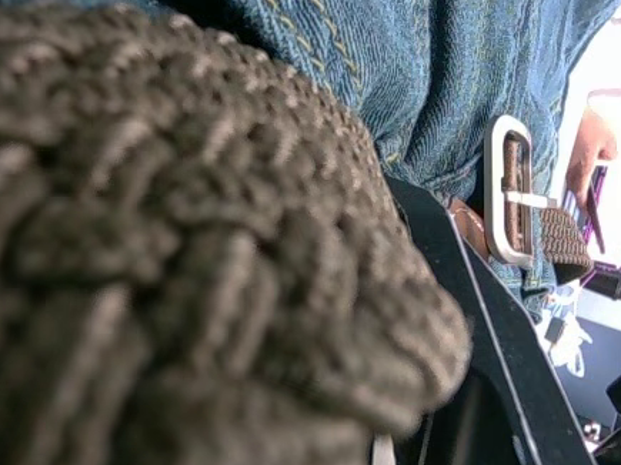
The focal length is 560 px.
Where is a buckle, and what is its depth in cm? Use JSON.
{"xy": [508, 224], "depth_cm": 13.5}
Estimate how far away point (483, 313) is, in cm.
6.6
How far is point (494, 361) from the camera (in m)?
0.061
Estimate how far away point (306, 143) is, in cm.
6.0
